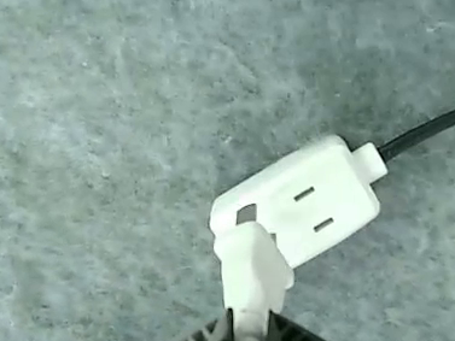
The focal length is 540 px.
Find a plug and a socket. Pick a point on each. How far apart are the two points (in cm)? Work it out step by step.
Plug: pixel (251, 266), depth ~ 13.6 cm
Socket: pixel (298, 203), depth ~ 17.1 cm
Difference in the image plane ~ 2.2 cm
Depth difference = 17.1 - 13.6 = 3.5 cm
Straight-line distance = sqrt(difference in the image plane**2 + depth difference**2) = sqrt(2.2**2 + 3.5**2) = 4.1 cm
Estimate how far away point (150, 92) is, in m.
0.174
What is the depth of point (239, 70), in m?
0.172
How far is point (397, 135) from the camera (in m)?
0.181
